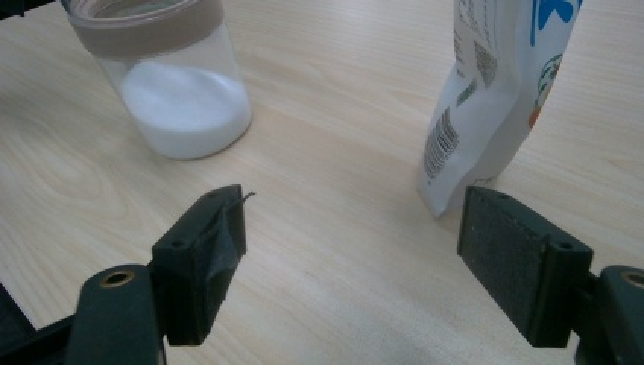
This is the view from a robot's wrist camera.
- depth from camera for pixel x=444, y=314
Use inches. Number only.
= 5.8
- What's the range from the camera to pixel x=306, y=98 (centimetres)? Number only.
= 26.6
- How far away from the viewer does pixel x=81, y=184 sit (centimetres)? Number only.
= 22.0
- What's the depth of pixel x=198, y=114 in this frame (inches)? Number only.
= 8.1
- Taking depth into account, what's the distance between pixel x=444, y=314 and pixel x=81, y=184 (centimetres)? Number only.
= 23.6
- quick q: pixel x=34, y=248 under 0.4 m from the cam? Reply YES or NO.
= YES
